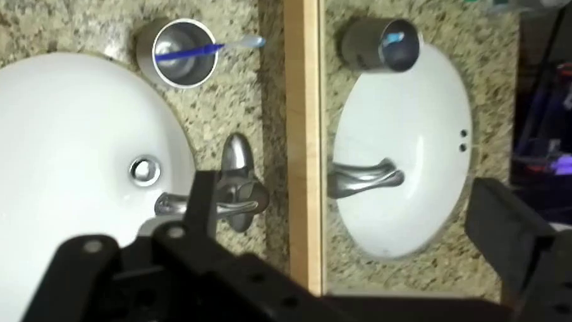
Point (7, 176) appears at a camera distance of 57.9 cm.
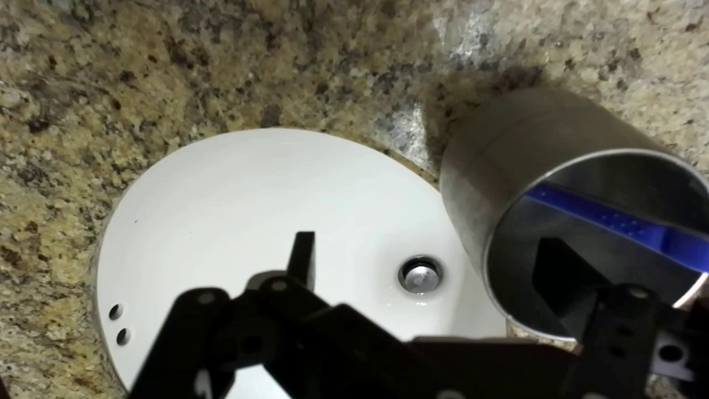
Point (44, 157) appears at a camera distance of 25.8 cm.
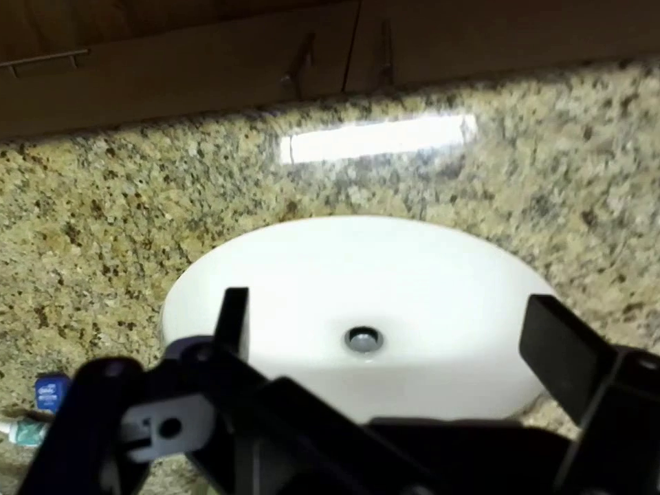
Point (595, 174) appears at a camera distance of 39.7 cm.
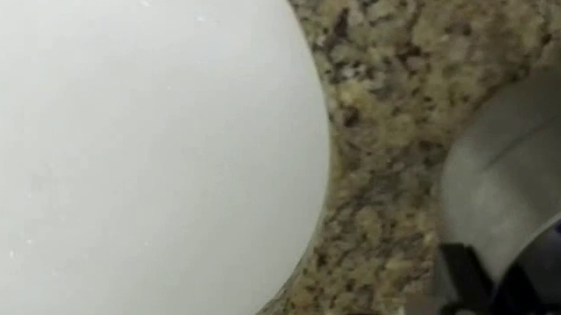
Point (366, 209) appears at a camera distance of 29.9 cm.
